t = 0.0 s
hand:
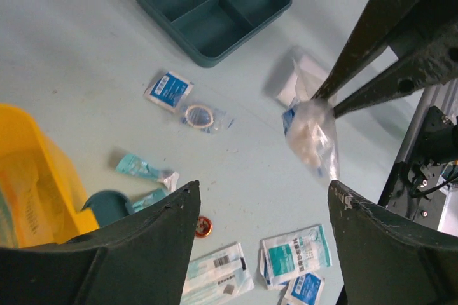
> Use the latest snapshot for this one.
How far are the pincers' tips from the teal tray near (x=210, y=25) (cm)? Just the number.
35
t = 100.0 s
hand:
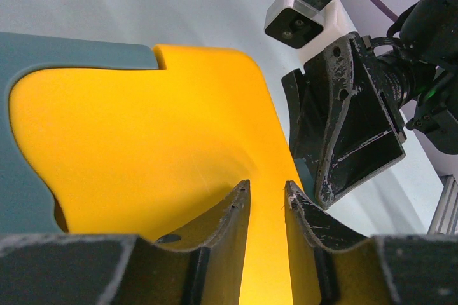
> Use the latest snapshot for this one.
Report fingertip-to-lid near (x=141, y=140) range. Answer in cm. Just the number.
7
